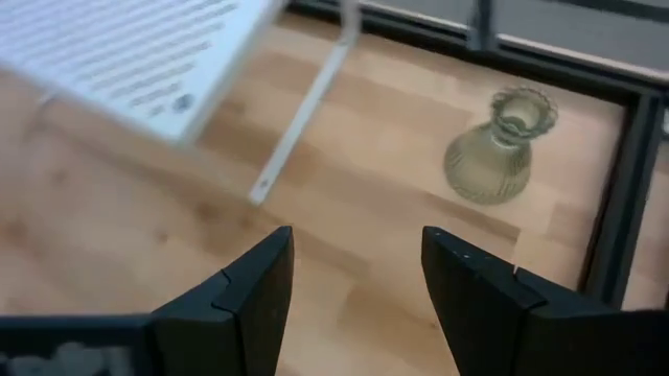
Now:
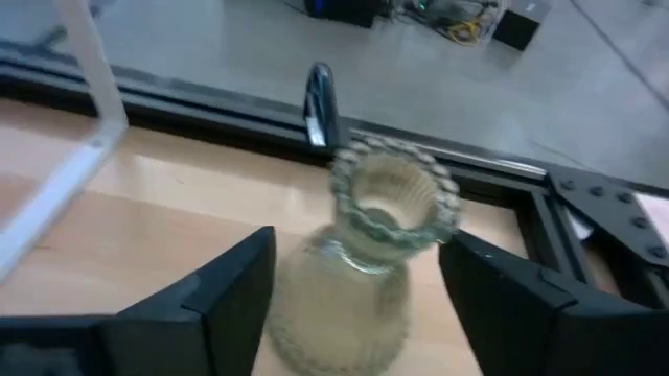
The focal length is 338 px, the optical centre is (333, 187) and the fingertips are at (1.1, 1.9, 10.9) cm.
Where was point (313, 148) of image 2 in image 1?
[471, 52]
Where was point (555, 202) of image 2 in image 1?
[660, 103]
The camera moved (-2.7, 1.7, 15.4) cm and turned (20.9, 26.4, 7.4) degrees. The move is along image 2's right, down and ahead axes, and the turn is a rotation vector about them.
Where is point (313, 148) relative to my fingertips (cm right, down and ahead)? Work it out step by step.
In image 1: (471, 52)
Lens distortion: small, but the shift is too small to rely on once the turn is undone
Estimated depth ≈ 19.8 cm
Right of the camera = (x - centre x) * depth / focal length = (313 - 333) * 19.8 / 338 = -1.2 cm
Down from the camera = (y - centre y) * depth / focal length = (148 - 187) * 19.8 / 338 = -2.3 cm
From the fingertips = (right, down, depth) - fingertips = (-1.2, -2.3, 19.8) - (1.1, 1.9, 10.9) = (-2.3, -4.2, 8.9) cm
Between the fingers? no
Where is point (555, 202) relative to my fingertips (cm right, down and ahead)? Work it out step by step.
In image 1: (660, 103)
Lens distortion: small
Corrected for the turn = (660, 103) rotated by (-20.9, -26.4, -7.4) degrees = (433, 213)
Disparity in x = 433 - 555 = -122 px
Pixels from centre = 433 - 333 = 100 px
Depth = (focal length * move right - pixels from centre * move ahead) / disparity = (338 * (-2.7) - 100 * 15.4) / (-122) = (-912.6 - 1540) / (-122) = -2452.6 / (-122) = 20.1 cm
Right of the camera ≈ 13.4 cm
Down from the camera ≈ 0.9 cm
From the fingertips = (right, down, depth) - fingertips = (13.4, 0.9, 20.1) - (1.1, 1.9, 10.9) = (12.3, -1.0, 9.2) cm
Between the fingers? no
